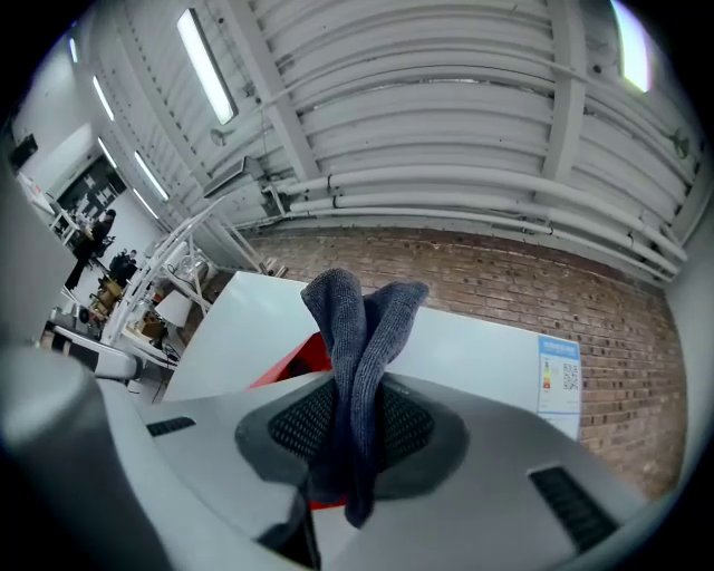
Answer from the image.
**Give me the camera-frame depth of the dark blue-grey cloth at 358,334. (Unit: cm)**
10 cm

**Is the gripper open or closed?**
Closed, pinching some fabric

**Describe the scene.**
A grey gripper holds a dark blue-grey piece of knitted fabric in front of a large white surface with a blue and white label on it. Something red is partly visible behind the fabric. Beyond are a brick wall, white pipes, a white ribbed ceiling with long lights, and a cluttered work area with people on the left.

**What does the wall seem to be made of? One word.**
Brick

